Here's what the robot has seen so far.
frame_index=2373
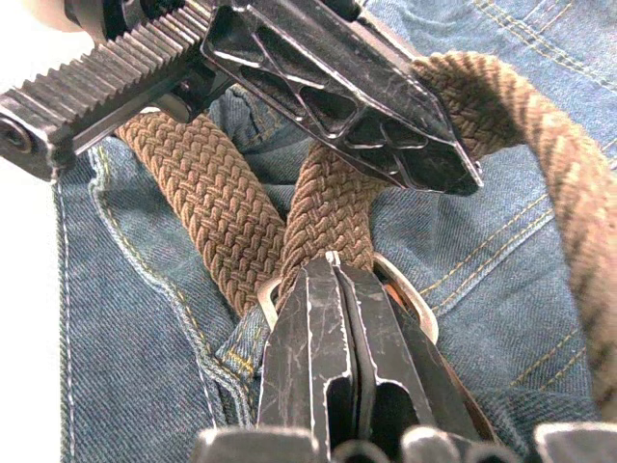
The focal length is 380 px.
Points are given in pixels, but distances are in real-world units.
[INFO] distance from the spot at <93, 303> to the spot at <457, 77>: 12.4 cm
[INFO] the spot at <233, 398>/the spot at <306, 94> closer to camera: the spot at <306, 94>
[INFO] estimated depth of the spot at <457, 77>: 8.1 cm
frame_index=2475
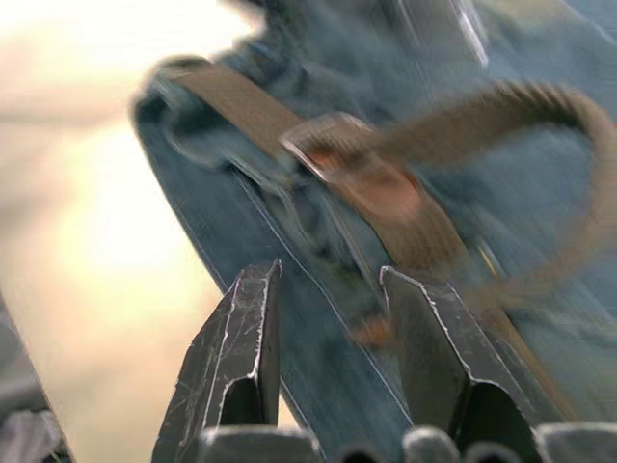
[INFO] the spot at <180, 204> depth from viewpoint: 17.5 cm
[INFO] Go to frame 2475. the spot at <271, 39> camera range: 21.2 cm
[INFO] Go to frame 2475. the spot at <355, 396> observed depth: 12.7 cm
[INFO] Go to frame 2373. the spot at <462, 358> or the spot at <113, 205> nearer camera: the spot at <462, 358>
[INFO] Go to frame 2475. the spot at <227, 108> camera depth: 18.0 cm
